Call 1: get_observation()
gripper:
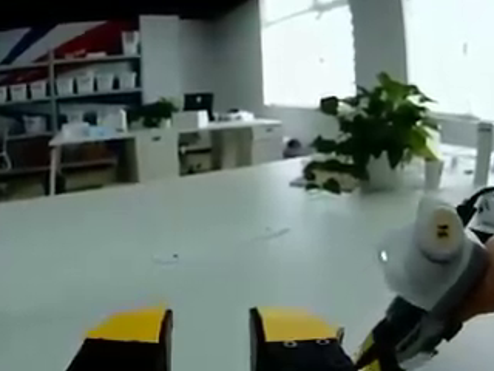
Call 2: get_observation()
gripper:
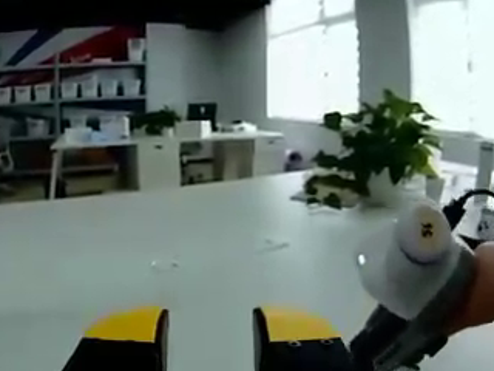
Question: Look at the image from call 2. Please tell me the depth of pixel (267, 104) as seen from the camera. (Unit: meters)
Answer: 4.85 metres.

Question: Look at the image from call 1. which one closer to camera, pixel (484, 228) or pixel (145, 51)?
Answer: Pixel (484, 228).

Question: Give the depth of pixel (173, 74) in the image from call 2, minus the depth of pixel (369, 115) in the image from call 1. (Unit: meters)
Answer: 4.64 metres.

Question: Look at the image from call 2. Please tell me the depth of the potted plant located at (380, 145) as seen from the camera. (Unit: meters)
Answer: 0.93 metres.

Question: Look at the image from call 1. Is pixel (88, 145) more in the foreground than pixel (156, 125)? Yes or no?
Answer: No.

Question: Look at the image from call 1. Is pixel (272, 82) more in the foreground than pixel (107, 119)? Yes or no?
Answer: No.

